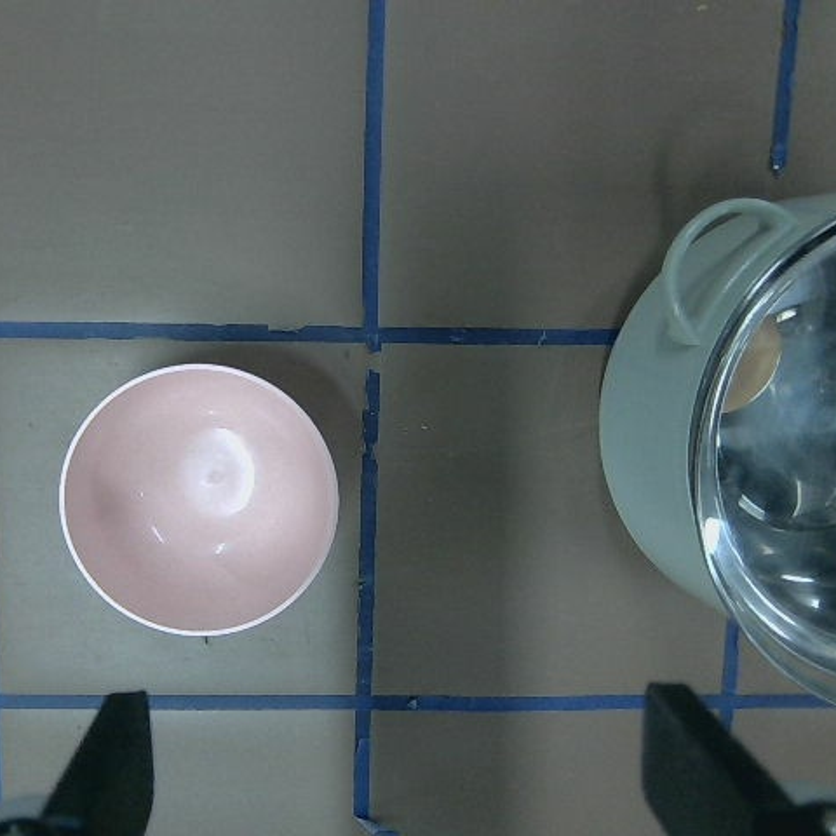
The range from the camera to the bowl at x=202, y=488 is 49.1 centimetres.
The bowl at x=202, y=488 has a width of 15.0 centimetres.
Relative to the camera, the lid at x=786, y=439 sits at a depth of 46.8 centimetres.
